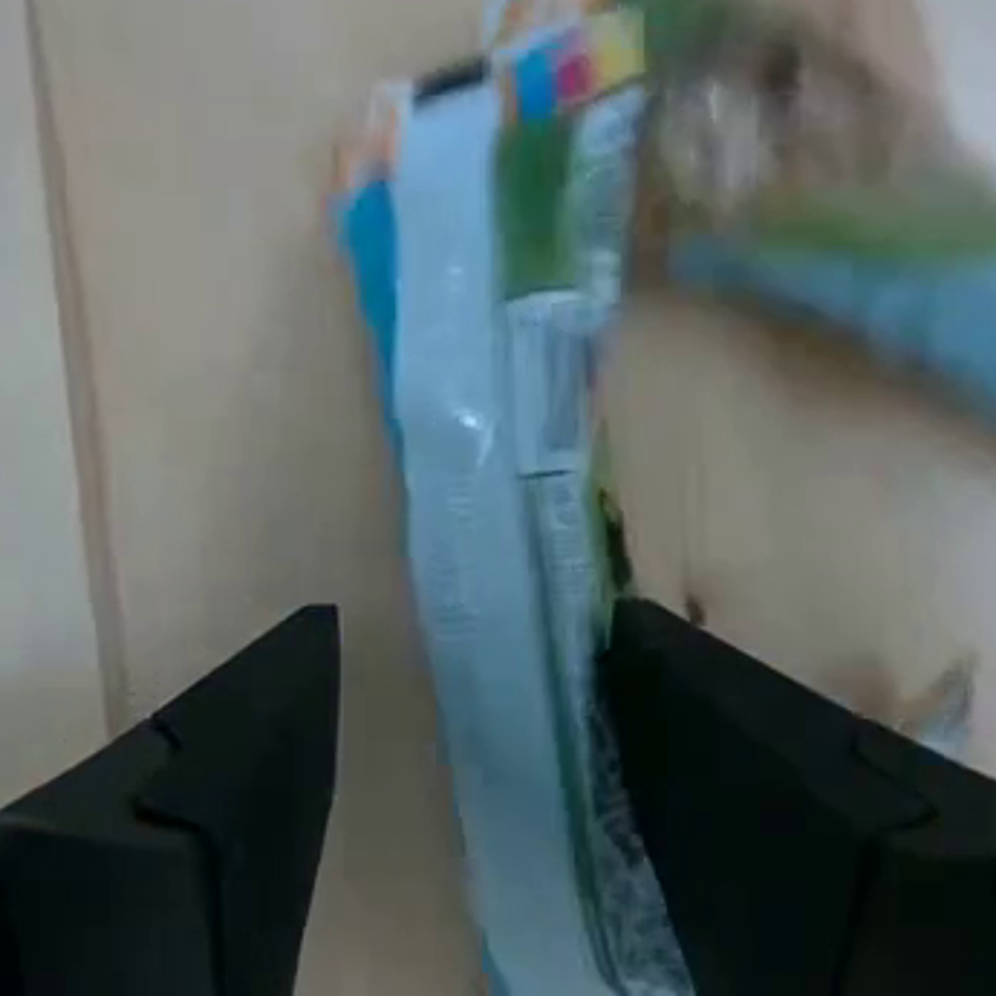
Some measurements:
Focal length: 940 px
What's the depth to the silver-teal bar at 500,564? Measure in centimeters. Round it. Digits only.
10
